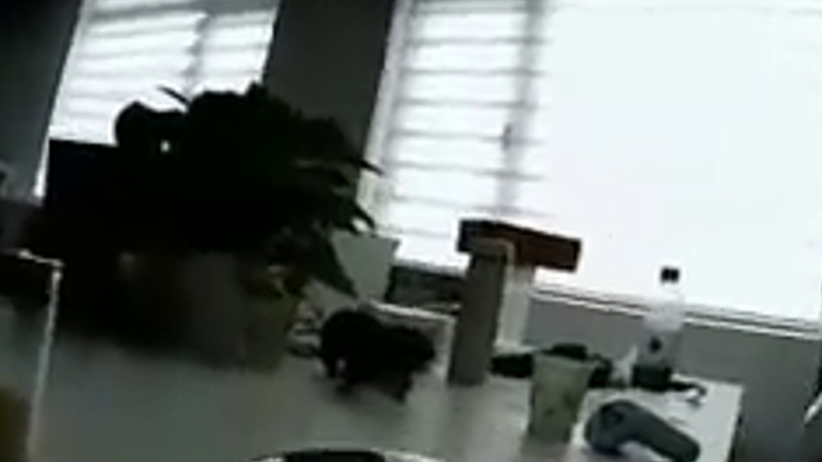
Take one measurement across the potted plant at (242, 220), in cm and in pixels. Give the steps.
Actual size ≈ 29.7 cm
Edge pixels: (151, 250), (358, 184)
Size in pixels = √((358 − 151)² + (250 − 184)²) = 217 px
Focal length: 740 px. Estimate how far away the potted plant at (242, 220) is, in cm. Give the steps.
Depth = focal length × actual size ÷ size in pixels = 740 × 29.7 ÷ 217 = 101.3 cm
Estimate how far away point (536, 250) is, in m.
1.815
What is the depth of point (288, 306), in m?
0.942
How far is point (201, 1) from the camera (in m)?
3.681
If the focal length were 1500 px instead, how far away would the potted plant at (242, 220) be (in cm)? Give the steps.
Depth = focal length × actual size ÷ size in pixels = 1500 × 29.7 ÷ 217 = 205.3 cm
